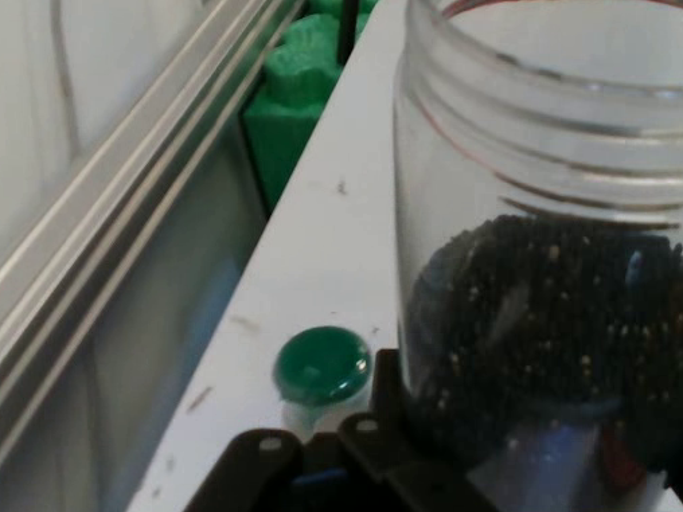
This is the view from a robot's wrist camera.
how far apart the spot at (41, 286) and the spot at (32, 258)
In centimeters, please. 3.0 cm
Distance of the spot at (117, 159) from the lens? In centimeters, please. 62.0 cm
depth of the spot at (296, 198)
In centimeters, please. 54.2 cm
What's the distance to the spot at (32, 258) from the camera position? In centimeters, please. 53.9 cm
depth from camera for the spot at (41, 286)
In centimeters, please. 51.8 cm
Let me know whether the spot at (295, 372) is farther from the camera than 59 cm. no
